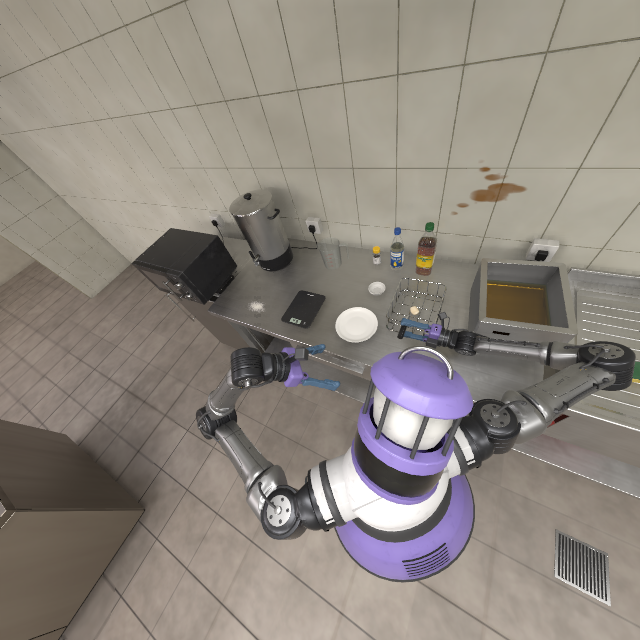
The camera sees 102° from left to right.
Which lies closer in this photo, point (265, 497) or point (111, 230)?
point (265, 497)

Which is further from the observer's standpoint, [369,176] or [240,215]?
[240,215]

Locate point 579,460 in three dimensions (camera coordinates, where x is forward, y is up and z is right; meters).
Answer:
(1.310, -0.711, 1.313)

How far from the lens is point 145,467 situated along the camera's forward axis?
1992 mm

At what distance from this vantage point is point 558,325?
881 mm

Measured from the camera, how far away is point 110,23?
1.15m

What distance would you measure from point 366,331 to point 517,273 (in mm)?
641

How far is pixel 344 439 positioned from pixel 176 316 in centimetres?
228.5

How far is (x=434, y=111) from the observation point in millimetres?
895

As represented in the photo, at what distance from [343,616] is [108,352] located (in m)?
3.08

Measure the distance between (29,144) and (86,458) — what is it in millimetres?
2807

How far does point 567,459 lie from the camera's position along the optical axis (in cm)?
132.3

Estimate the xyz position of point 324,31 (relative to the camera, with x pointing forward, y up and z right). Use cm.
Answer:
(85.8, 95.6, 1.5)

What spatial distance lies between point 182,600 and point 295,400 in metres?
1.27

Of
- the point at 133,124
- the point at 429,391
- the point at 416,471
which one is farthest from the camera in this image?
the point at 133,124

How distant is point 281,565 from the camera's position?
1483 mm

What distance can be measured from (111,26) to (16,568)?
2487 mm

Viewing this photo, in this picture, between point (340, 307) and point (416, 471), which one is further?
point (340, 307)

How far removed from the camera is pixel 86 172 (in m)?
2.29

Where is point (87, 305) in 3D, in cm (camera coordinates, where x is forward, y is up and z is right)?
(344.1, 19.3, -308.9)

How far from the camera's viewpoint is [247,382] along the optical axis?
1.787 feet

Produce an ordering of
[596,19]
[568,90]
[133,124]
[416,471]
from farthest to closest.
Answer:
[133,124], [568,90], [596,19], [416,471]

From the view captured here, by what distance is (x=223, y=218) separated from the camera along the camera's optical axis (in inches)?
75.92
